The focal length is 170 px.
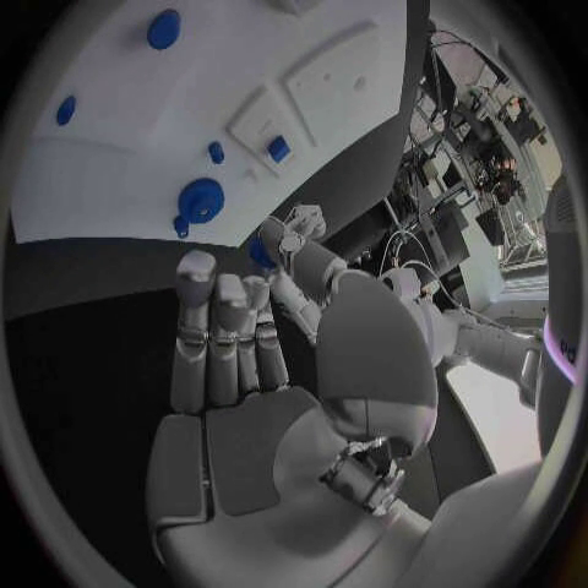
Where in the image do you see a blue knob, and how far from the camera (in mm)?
[201,200], 168 mm

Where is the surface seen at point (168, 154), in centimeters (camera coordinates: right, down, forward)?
(-11.6, -10.8, 11.0)

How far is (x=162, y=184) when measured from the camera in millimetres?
131

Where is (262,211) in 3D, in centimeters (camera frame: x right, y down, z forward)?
(-5.0, -12.6, 29.3)

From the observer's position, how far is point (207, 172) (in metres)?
0.156

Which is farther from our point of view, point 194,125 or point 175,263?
point 175,263

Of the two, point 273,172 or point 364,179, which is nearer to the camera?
point 273,172

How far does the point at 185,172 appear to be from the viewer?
0.139m

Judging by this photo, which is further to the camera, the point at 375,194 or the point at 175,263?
the point at 375,194

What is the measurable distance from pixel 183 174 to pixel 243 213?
0.430ft

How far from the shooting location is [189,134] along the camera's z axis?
10.7 centimetres

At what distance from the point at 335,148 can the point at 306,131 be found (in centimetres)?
7.5

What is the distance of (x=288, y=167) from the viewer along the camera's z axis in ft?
0.707

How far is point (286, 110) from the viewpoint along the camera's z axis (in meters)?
0.133

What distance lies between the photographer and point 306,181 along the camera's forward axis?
0.912ft

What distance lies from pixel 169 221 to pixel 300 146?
0.196m

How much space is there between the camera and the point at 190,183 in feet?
0.507
